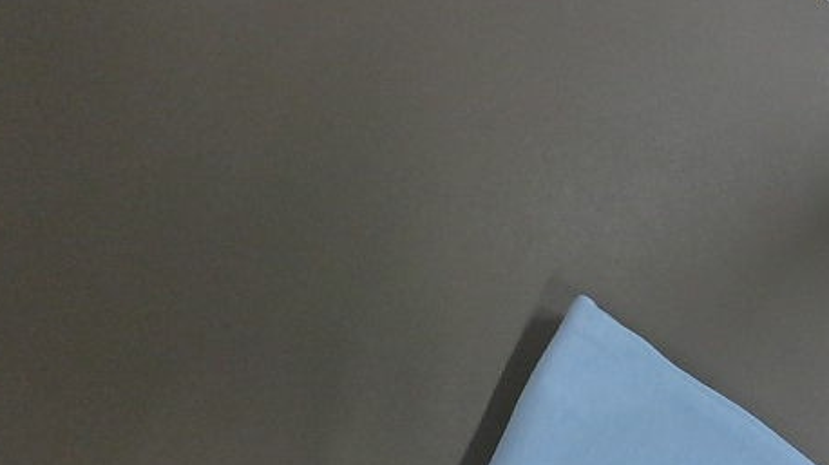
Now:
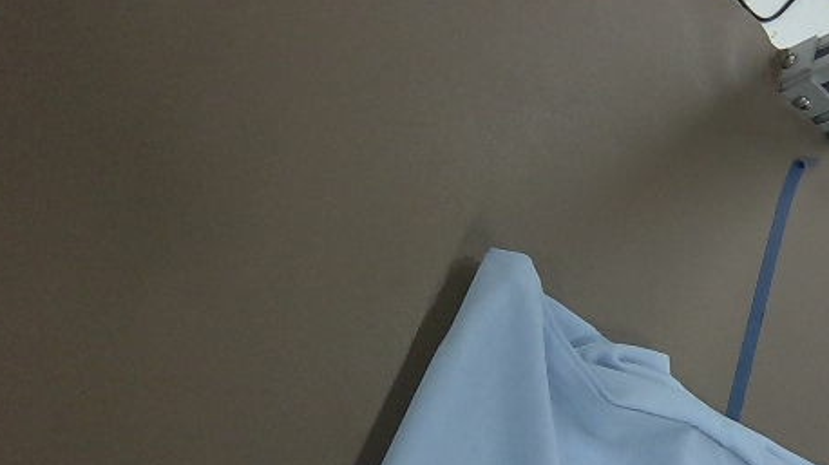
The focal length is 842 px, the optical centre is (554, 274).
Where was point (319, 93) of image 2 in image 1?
[379, 153]
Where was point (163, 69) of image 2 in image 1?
[181, 122]
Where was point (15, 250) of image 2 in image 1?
out of view
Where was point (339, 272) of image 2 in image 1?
[393, 383]
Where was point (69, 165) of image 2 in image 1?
[46, 244]
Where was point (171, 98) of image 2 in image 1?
[187, 158]
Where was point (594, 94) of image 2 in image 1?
[721, 157]
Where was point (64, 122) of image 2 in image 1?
[44, 188]
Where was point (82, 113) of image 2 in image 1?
[69, 176]
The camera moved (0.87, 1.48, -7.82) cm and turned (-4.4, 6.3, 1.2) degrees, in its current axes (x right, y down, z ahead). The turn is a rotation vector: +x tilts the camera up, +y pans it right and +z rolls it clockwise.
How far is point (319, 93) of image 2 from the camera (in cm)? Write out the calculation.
In image 1: (379, 153)
Lens distortion: small
With the camera's turn undone = (379, 153) rotated by (4.4, -6.3, -1.2) degrees = (273, 86)
Shift in x = 273 - 319 = -46 px
Pixels from centre = 273 - 554 = -281 px
Depth = (focal length · move right - pixels from centre · move ahead) / shift = (842 · 0.87 - (-281) · (-7.82)) / (-46) = (732.54 - 2197.42) / (-46) = -1464.88 / (-46) = 31.8 cm
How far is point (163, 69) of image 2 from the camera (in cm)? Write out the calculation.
In image 1: (181, 122)
Lens distortion: small
With the camera's turn undone = (181, 122) rotated by (4.4, -6.3, -1.2) degrees = (52, 53)
Shift in x = 52 - 163 = -111 px
Pixels from centre = 52 - 554 = -502 px
Depth = (focal length · move right - pixels from centre · move ahead) / shift = (842 · 0.87 - (-502) · (-7.82)) / (-111) = (732.54 - 3925.64) / (-111) = -3193.1 / (-111) = 28.8 cm
